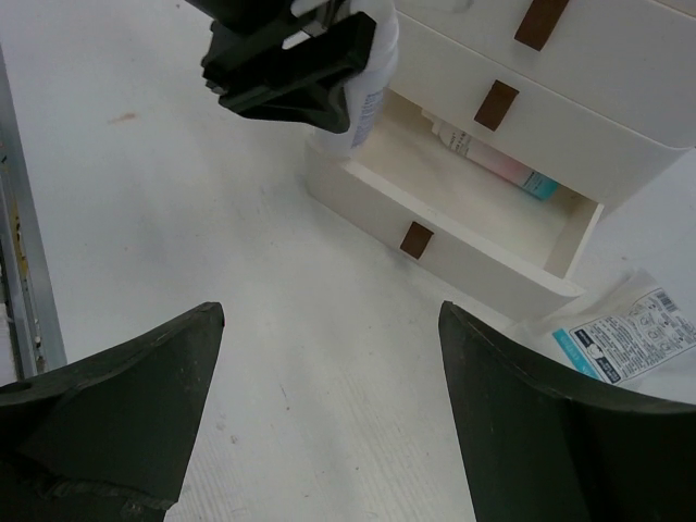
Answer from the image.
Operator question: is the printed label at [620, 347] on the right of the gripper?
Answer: Yes
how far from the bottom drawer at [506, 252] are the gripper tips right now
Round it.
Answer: 23 cm
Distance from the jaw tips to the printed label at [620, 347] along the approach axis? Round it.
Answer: 8 cm
